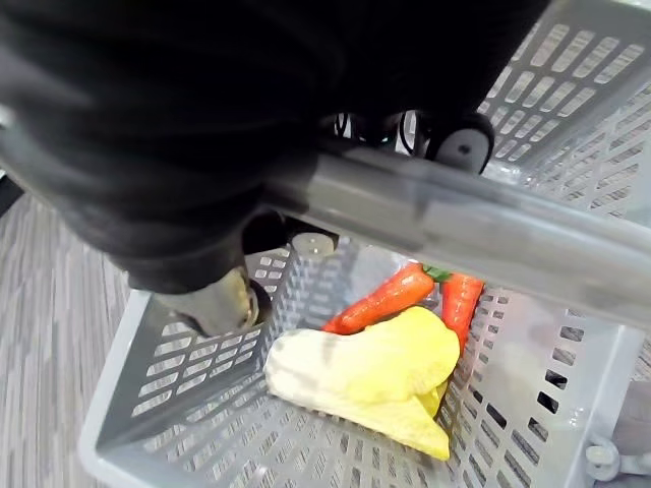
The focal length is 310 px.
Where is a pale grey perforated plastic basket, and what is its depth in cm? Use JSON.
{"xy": [184, 414], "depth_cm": 23.8}
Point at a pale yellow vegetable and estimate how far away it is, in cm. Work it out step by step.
Position in the image: (405, 370)
Opposite edges: (353, 420), (391, 319)
Apparent span = √((391 - 353)² + (420 - 319)²) = 108 px
True span ≈ 10.0 cm
Depth = focal length × true span / apparent span = 310 × 10.0 / 108 = 28.7 cm
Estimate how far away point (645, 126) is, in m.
0.183
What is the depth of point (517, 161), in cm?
31.2
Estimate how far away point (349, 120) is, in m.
0.098
